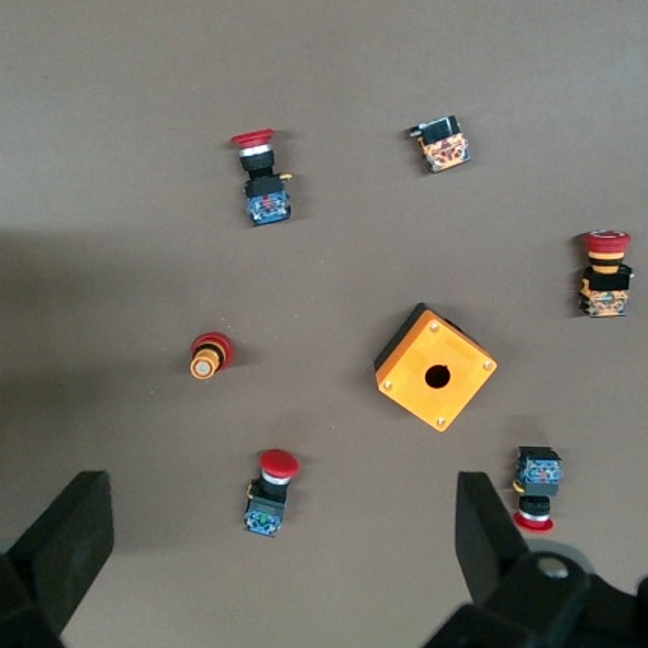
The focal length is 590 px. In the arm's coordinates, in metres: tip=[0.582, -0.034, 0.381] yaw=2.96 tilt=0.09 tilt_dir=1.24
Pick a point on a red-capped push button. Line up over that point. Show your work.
Red-capped push button: at (270, 492)
Spot straight below the gripper: (327, 285)
Offset right in the picture ≈ -0.058 m
Offset up in the picture ≈ -0.200 m
Picture right, in the arm's axes = (cos(yaw), sin(yaw)) = (cos(2.96), sin(2.96)) = (-0.984, 0.181)
Picture up, in the arm's axes = (-sin(yaw), cos(yaw)) = (-0.181, -0.984)
Move = offset right * picture right + offset up * picture up = -0.058 * (-0.984, 0.181) + (-0.200) * (-0.181, -0.984) = (0.093, 0.186) m
Target = tip + move = (0.582, -0.034) + (0.093, 0.186) = (0.675, 0.152) m
Length of the move = sqrt(0.093^2 + 0.186^2) = 0.208 m
Lined up already (within 0.02 m)? 0.208 >= 0.02, so no
